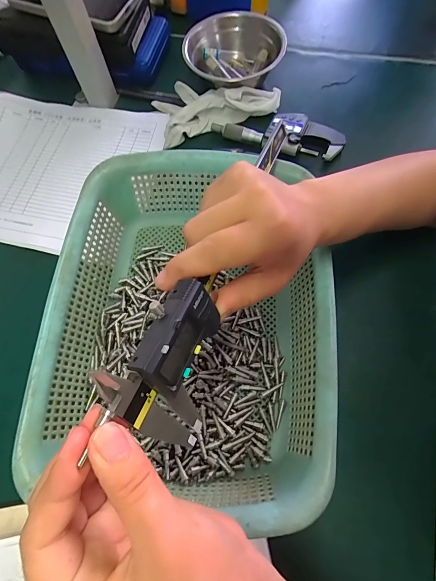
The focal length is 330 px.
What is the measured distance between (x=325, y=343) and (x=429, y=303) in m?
0.152

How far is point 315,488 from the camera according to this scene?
21.4 centimetres

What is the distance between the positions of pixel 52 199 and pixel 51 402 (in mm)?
258

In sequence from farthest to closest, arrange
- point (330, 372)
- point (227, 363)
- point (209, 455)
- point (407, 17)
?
point (407, 17) → point (227, 363) → point (209, 455) → point (330, 372)

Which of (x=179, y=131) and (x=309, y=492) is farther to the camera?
(x=179, y=131)

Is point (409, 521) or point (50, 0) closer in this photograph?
point (409, 521)

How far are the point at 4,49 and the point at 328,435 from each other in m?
0.603

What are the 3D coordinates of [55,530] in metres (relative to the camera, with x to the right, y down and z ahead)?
(-0.062, 0.092, 0.126)

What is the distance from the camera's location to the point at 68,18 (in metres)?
0.340

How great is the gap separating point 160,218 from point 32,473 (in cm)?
25.4

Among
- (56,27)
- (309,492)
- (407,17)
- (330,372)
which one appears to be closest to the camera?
(309,492)

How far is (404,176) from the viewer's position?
288mm

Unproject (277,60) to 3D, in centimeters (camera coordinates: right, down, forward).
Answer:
(7.3, -28.5, 40.6)

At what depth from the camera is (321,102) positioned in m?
0.462

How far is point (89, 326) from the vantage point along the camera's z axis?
301mm

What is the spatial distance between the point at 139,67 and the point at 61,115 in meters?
0.122

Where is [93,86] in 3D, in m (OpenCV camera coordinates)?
(-0.156, -0.256, 0.412)

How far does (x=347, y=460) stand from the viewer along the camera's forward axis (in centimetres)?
28.7

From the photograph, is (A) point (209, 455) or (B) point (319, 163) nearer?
(A) point (209, 455)

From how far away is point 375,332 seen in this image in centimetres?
32.6

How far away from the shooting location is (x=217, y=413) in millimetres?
286

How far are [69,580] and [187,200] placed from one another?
1.000ft

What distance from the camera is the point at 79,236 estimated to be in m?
0.288
